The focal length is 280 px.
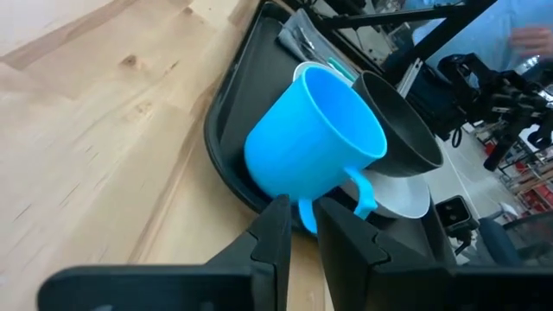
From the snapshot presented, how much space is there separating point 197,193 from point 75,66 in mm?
114

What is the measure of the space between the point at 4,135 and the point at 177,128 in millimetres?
92

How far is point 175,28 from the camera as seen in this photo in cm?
26.8

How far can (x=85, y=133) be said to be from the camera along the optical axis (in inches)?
6.31

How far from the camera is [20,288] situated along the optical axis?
0.363ft

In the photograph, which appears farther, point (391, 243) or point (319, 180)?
point (319, 180)

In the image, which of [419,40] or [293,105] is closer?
[293,105]

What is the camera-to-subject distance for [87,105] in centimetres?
17.0

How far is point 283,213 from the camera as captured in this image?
0.09 meters

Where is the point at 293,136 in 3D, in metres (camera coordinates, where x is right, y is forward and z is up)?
(0.010, 0.195, 0.015)

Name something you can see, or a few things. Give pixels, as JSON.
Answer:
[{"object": "tray", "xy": [226, 137]}]

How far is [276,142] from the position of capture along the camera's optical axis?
8.00 inches

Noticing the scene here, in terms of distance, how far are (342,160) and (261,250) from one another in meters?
0.14

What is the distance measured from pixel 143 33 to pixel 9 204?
0.566ft

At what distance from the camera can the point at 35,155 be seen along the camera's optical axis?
13.7 centimetres

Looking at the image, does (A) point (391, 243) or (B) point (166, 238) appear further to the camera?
(B) point (166, 238)

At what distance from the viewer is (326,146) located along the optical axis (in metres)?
0.19

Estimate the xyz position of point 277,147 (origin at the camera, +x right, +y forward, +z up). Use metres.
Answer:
(-0.001, 0.203, 0.008)
